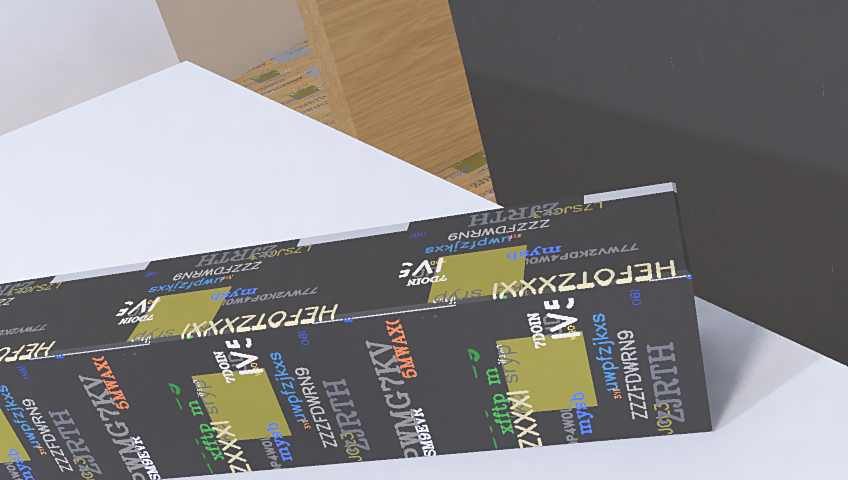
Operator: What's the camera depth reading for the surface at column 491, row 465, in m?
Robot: 0.213 metres
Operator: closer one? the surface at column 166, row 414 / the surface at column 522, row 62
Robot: the surface at column 166, row 414
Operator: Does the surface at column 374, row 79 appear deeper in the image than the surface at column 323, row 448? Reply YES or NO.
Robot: YES
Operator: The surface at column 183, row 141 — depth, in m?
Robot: 0.460 metres
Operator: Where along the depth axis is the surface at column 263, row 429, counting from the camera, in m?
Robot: 0.223 metres
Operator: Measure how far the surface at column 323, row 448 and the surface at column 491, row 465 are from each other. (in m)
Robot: 0.040 metres
